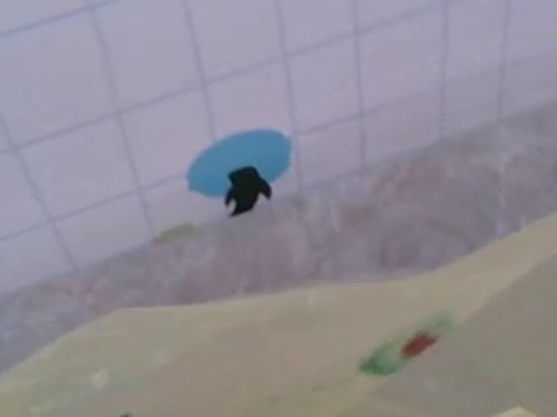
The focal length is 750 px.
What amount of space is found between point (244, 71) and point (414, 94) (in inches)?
6.20

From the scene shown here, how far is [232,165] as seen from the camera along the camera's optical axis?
2.034 feet

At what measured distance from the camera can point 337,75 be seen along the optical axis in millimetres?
604

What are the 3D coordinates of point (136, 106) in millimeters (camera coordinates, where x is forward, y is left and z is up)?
(560, 103, 74)

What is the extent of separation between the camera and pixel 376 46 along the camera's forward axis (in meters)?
0.601

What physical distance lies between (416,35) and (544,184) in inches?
6.24

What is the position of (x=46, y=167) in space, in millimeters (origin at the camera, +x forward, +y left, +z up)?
(564, 169, 30)

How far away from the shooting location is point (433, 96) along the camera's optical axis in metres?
0.650

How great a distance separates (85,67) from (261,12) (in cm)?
13.0

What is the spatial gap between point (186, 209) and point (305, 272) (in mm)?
129

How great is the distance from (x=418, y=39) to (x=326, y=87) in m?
0.085

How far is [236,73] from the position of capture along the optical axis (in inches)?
22.54

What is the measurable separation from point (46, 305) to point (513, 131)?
1.351 ft

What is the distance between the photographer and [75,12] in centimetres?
50.6

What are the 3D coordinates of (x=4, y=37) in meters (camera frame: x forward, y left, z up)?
(0.499, 0.176, 0.110)

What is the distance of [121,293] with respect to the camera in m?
0.571

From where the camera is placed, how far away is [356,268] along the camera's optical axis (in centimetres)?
55.2

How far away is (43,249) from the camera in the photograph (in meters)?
0.603
